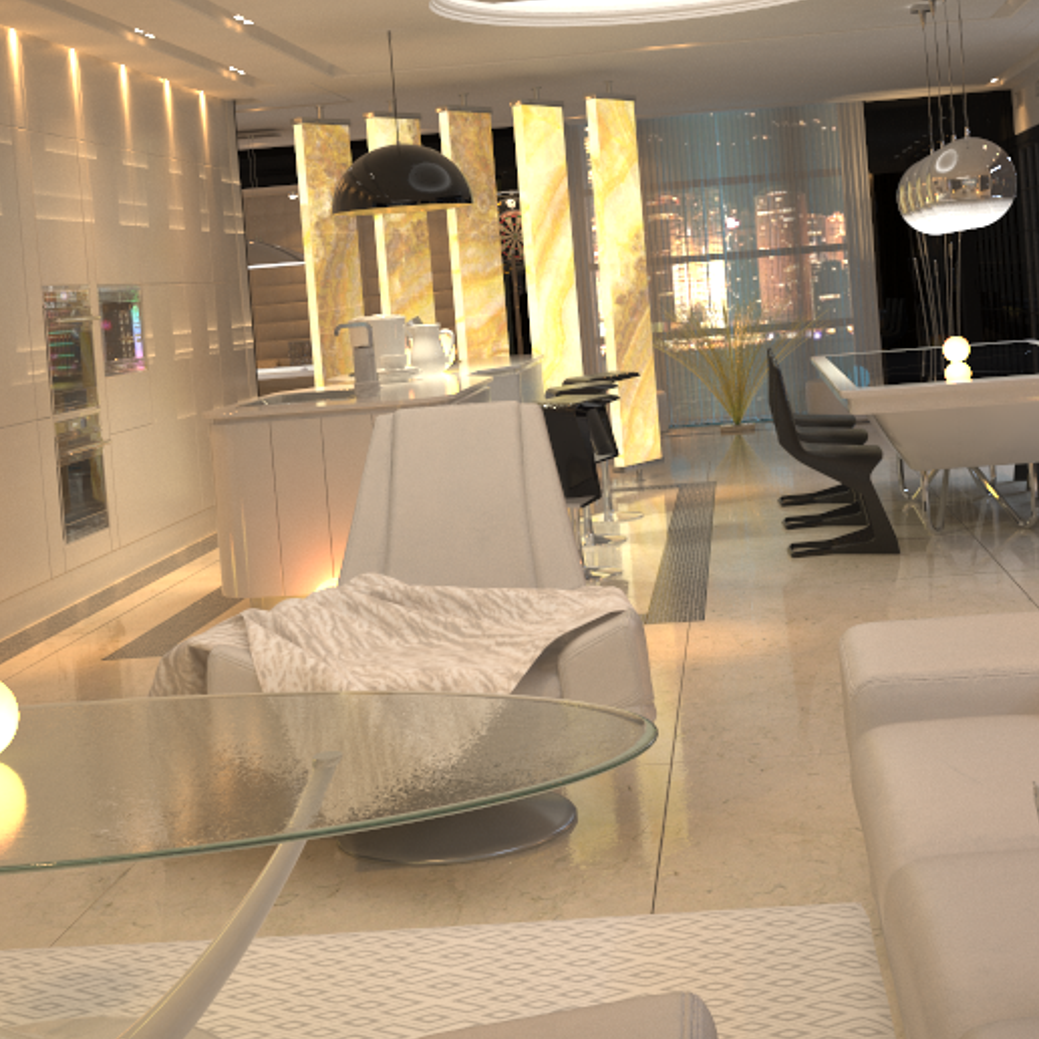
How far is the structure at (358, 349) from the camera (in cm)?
779.2
